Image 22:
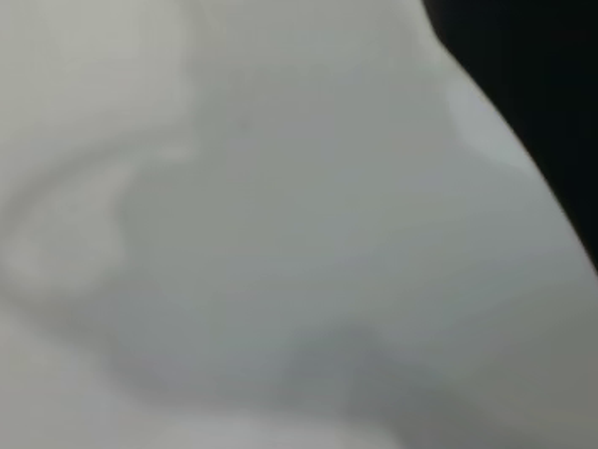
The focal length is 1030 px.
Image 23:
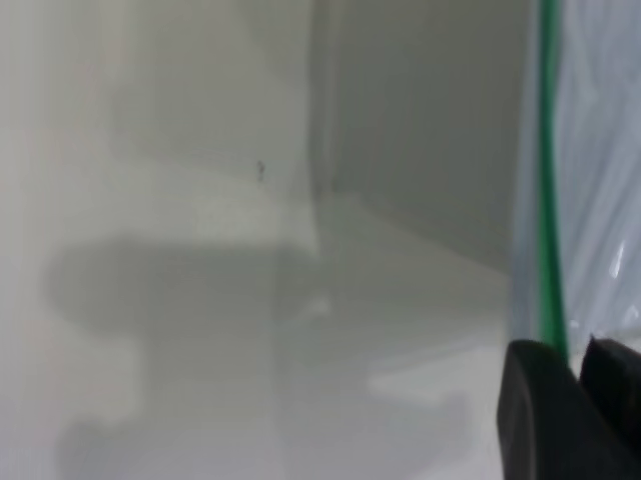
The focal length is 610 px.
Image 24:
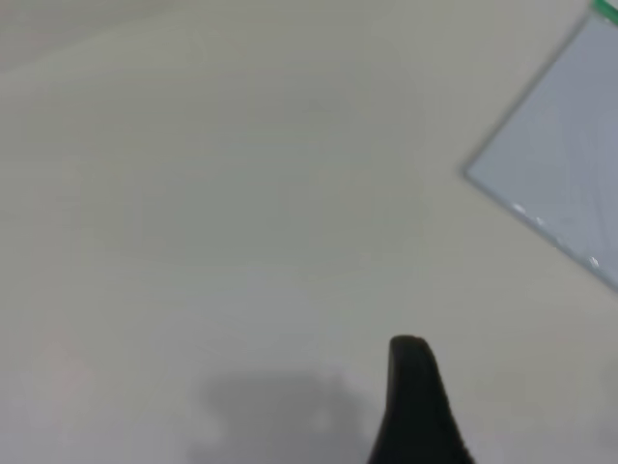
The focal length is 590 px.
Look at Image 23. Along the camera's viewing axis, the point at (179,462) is twenty-three centimetres out.
